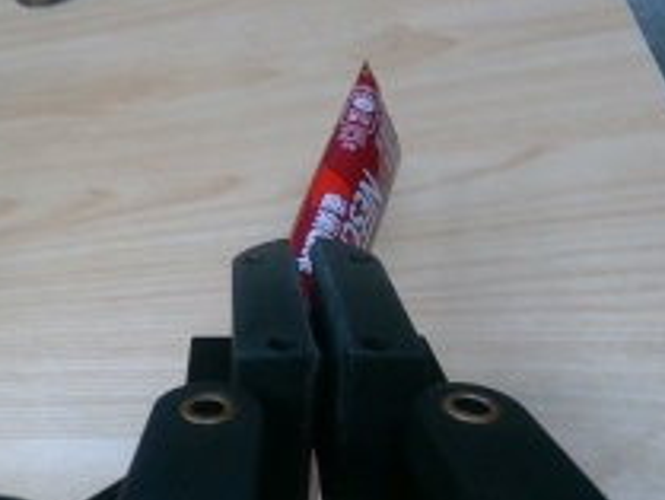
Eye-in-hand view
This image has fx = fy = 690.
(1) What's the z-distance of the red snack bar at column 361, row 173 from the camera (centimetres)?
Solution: 15.6
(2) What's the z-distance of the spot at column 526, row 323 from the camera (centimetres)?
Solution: 18.9
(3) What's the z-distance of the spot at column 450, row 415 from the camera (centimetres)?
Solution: 7.3
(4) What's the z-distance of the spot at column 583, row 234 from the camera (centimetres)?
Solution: 20.6
